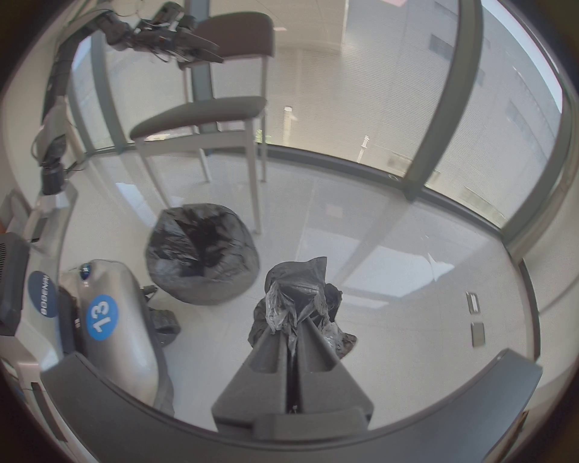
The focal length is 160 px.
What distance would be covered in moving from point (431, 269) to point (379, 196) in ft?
1.716

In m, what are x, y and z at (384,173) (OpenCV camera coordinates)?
(0.669, -0.409, 0.951)

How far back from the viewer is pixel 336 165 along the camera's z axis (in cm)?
96.7

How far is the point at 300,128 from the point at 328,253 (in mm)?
831

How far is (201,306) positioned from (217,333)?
3.97 inches

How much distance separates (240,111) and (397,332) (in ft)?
2.580

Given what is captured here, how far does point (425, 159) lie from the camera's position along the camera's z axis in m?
0.705

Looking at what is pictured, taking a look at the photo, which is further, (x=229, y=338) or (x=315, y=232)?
(x=315, y=232)

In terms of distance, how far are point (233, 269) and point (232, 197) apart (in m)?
0.578

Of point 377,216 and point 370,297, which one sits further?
point 377,216

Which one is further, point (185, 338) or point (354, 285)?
point (354, 285)

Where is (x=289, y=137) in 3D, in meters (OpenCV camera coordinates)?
(0.005, -0.649, 0.976)

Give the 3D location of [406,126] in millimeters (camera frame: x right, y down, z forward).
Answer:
(717, -645, 703)

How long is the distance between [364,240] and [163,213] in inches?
28.99

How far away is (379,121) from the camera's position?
0.744 meters

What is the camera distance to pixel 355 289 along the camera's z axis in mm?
515

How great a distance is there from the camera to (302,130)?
0.922 m

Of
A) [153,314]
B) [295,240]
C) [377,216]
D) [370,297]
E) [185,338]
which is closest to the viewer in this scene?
[153,314]

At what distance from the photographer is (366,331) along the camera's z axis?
42.2 centimetres

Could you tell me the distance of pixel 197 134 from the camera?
0.323 m

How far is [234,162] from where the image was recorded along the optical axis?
101.1 cm

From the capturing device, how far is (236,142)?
1.135ft

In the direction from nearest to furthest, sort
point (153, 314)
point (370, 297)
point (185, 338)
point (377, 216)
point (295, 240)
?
point (153, 314) < point (185, 338) < point (370, 297) < point (295, 240) < point (377, 216)
